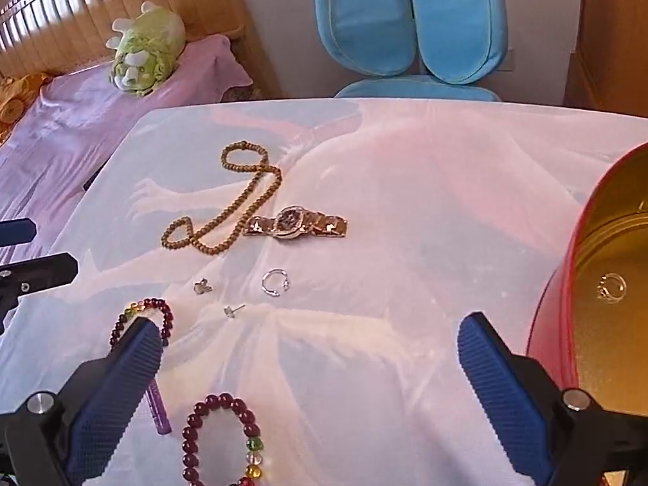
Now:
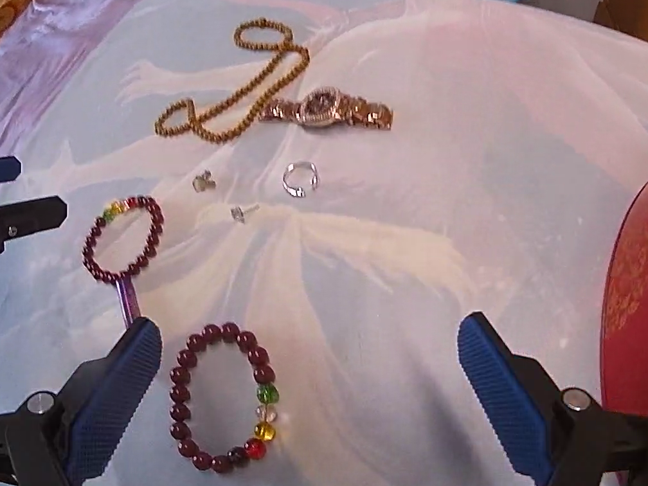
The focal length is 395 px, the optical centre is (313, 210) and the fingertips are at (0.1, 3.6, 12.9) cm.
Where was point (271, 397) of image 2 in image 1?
[258, 446]
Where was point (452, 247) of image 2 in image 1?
[392, 328]
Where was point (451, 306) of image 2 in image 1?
[392, 373]
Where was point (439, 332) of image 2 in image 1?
[383, 393]
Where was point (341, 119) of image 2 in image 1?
[305, 231]
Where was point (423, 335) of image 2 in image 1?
[371, 396]
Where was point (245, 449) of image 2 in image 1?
[239, 484]
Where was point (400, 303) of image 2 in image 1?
[352, 373]
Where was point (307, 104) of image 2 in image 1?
[279, 221]
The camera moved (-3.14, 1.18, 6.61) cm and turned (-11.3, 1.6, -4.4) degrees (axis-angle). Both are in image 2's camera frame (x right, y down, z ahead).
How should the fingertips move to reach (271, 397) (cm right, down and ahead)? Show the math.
In image 1: (258, 446)
Lens distortion: too large to triangulate
Estimated depth ≈ 17.4 cm
Right of the camera ≈ -2.0 cm
Down from the camera ≈ 9.0 cm
Offset = (right, down, depth) - fingertips = (-2.0, 9.0, 17.4) - (0.1, 3.6, 12.9) = (-2.1, 5.4, 4.5) cm
Between the fingers? no
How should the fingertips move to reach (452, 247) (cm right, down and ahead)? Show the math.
In image 1: (392, 328)
Lens distortion: small
Without the rotation = (392, 328) rotated by (11.3, -1.6, 4.4) degrees = (372, 252)
Disparity in x = 372 - 452 = -80 px
Pixels from centre = 372 - 313 = 59 px
Depth = (focal length × move right - pixels from centre × move ahead) / disparity = (395 × (-3.14) - 59 × 6.61) / (-80) = (-1240.3 - 389.99) / (-80) = -1630.29 / (-80) = 20.4 cm
Right of the camera ≈ 7.5 cm
Down from the camera ≈ 2.0 cm
Offset = (right, down, depth) - fingertips = (7.5, 2.0, 20.4) - (0.1, 3.6, 12.9) = (7.4, -1.6, 7.5) cm
Between the fingers? no
